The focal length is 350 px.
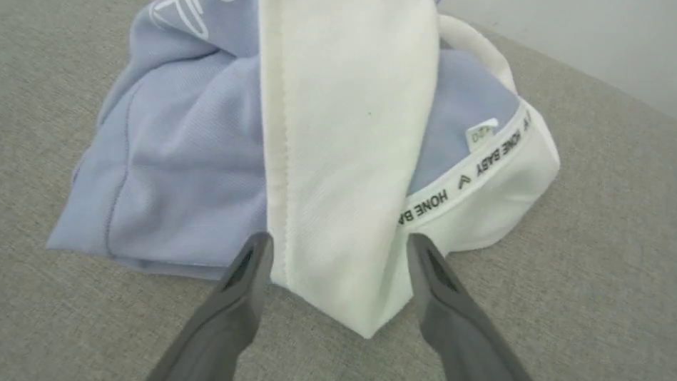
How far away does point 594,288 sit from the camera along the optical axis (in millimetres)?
149

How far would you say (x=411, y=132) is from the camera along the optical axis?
0.12 m

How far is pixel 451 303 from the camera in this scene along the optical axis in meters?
0.08

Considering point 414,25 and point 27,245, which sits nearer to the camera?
point 414,25

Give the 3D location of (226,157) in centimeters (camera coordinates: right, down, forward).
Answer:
(-3.7, -1.1, 11.7)

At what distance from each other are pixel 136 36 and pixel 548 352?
209 millimetres

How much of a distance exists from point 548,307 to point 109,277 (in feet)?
0.61

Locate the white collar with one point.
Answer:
(343,120)

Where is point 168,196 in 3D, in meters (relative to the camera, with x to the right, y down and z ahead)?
(-0.057, 0.002, 0.119)

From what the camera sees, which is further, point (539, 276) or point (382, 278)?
point (539, 276)

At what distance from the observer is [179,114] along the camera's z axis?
0.12 metres

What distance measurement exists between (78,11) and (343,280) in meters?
0.25

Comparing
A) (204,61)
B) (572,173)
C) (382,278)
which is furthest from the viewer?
(572,173)

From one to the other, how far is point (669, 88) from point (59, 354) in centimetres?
55.0

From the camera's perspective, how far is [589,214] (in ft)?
0.56

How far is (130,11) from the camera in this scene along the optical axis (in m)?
0.23

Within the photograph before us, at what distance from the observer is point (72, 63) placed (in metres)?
0.21

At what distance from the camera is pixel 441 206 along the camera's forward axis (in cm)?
12.2
